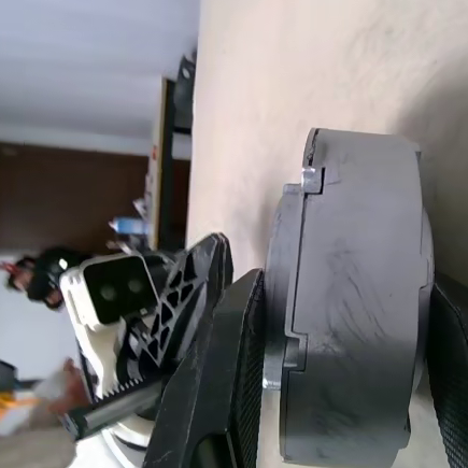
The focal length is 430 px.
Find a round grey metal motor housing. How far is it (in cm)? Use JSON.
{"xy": [350, 263], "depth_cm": 8.1}
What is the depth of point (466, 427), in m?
0.068
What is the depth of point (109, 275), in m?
0.237
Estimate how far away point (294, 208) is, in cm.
8.8
